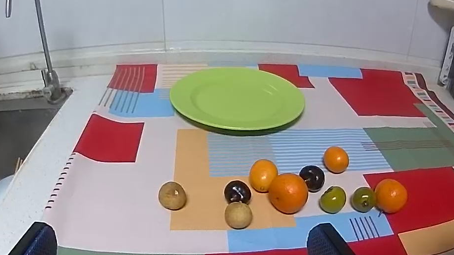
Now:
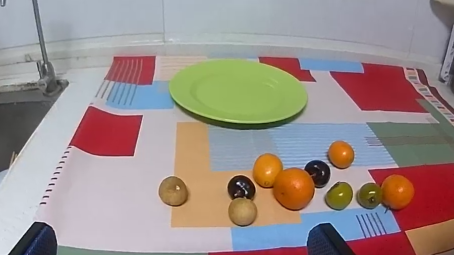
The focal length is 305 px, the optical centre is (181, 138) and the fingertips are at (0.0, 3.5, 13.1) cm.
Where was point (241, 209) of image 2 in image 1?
[236, 213]
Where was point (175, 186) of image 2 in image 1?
[174, 191]
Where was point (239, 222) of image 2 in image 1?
[235, 225]
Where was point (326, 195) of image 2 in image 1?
[320, 199]
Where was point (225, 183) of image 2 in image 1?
[222, 188]
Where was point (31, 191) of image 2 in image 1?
[36, 196]
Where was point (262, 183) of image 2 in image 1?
[258, 188]
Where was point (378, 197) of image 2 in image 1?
[372, 201]
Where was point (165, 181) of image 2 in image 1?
[164, 187]
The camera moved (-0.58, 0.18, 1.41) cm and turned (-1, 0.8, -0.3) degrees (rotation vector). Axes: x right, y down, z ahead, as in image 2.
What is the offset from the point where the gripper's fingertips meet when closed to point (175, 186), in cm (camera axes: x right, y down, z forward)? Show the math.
Same point in image 1: (174, 191)
Lens distortion: small
Corrected for the turn = (174, 191) rotated by (1, -0.8, 0.3) degrees = (170, 186)
Disparity in x = 170 − 175 = -5 px, too small to triangulate
Depth by eye ≈ 28.6 cm
Right of the camera = (x − centre x) × depth ÷ focal length = (175 − 181) × 28.6 ÷ 305 = -0.6 cm
Down from the camera = (y − centre y) × depth ÷ focal length = (186 − 138) × 28.6 ÷ 305 = 4.5 cm
Offset = (right, down, depth) − fingertips = (-0.6, 4.5, 28.6) − (0.0, 3.5, 13.1) = (-0.6, 1.0, 15.5) cm
Between the fingers? no
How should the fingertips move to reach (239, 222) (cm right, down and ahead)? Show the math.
Same point in image 1: (235, 225)
Lens distortion: small
Corrected for the turn = (235, 225) rotated by (1, -0.8, 0.3) degrees = (230, 219)
Disparity in x = 230 − 239 = -9 px, too small to triangulate
Depth by eye ≈ 26.7 cm
Right of the camera ≈ 5.3 cm
Down from the camera ≈ 7.7 cm
Offset = (right, down, depth) − fingertips = (5.3, 7.7, 26.7) − (0.0, 3.5, 13.1) = (5.3, 4.2, 13.6) cm
Between the fingers? no
